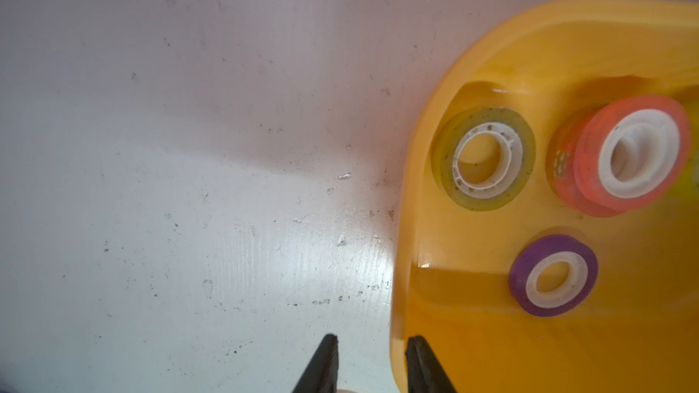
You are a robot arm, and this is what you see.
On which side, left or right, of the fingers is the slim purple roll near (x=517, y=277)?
right
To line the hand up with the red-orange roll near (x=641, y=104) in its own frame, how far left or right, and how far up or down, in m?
right by 0.129 m / up by 0.072 m
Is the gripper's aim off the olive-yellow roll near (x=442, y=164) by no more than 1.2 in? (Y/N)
N
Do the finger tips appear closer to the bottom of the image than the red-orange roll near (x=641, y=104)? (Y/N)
Y
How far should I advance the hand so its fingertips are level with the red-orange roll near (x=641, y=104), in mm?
68 mm
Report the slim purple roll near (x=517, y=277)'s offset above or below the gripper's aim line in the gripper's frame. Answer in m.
down by 0.026 m
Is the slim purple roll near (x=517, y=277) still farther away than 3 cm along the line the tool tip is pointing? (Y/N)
Y
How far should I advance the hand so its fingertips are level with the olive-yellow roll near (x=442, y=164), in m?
0.065 m
